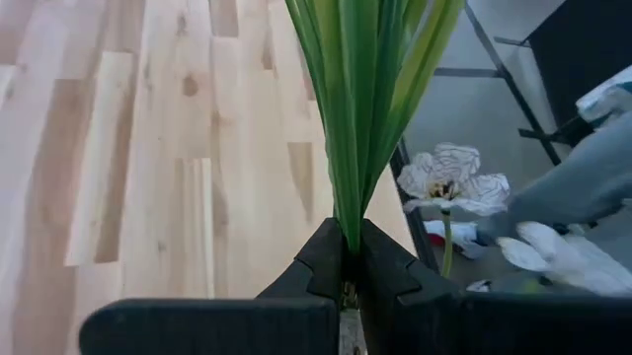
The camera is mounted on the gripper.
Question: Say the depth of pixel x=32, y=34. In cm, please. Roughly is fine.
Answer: 40 cm

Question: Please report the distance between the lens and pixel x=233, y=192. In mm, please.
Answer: 366 mm

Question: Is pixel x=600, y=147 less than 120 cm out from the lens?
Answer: yes

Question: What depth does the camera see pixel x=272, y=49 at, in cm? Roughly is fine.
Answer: 49 cm

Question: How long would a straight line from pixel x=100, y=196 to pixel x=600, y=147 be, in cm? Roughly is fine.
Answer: 104 cm

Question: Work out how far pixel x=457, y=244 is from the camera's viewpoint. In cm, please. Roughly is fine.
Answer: 131 cm

